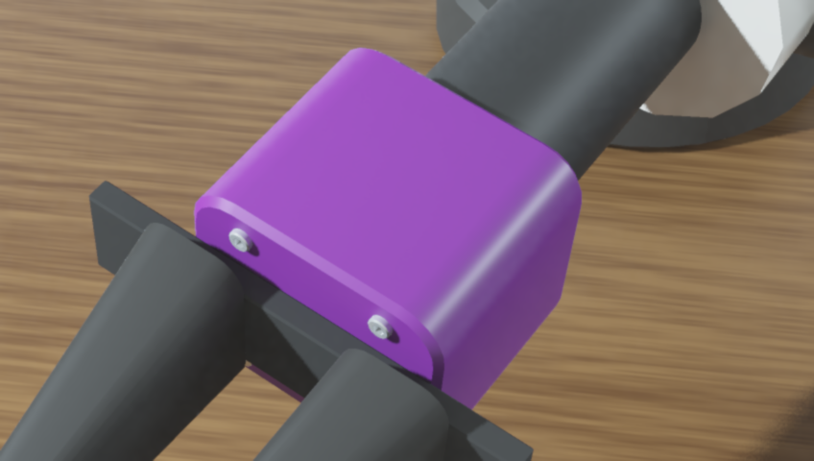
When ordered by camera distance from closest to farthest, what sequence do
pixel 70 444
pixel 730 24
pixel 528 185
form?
pixel 70 444 < pixel 528 185 < pixel 730 24

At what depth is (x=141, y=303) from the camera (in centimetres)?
34.6

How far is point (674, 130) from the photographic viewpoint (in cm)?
57.5

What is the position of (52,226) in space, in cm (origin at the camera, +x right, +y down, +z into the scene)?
(-11.0, -0.1, 55.3)

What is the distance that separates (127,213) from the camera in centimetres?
36.6

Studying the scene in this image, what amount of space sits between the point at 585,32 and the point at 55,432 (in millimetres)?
147

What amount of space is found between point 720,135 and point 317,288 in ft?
0.871

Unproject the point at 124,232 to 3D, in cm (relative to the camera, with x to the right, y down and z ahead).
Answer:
(-5.9, 0.1, 36.9)

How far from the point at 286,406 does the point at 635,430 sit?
9.8 cm

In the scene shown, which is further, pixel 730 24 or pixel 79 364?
pixel 730 24

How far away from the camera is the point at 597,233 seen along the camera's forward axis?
55.4 cm

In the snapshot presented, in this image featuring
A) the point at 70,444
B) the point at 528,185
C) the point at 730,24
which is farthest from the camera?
the point at 730,24

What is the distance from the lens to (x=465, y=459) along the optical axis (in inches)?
13.58

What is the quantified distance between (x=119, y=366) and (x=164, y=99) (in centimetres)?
27.1

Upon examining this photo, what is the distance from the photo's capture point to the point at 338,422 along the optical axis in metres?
0.332

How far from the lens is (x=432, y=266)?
1.123 ft

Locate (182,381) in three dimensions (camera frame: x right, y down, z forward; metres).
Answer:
(-0.044, 0.030, 0.351)

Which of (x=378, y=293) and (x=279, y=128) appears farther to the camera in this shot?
(x=279, y=128)

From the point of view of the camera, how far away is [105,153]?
579 millimetres

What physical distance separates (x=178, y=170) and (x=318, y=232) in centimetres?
23.5

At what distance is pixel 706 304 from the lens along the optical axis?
53.2 centimetres

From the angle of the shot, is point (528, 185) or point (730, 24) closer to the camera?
point (528, 185)
